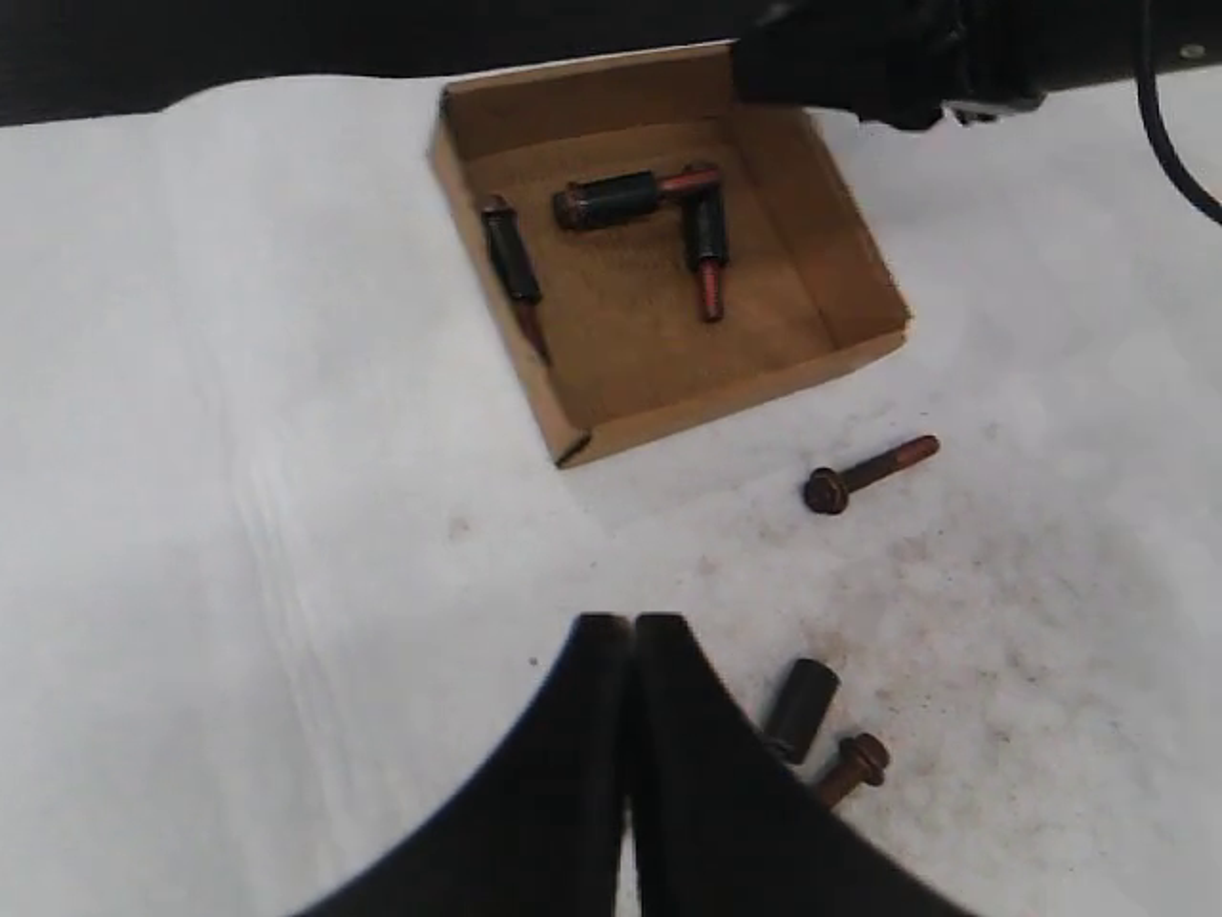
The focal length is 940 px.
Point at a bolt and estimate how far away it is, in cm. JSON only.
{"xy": [850, 767], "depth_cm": 34.4}
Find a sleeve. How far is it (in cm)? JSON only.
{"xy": [802, 707], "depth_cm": 34.2}
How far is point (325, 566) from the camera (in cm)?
31.9
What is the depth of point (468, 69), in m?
0.419
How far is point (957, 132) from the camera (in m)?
0.511
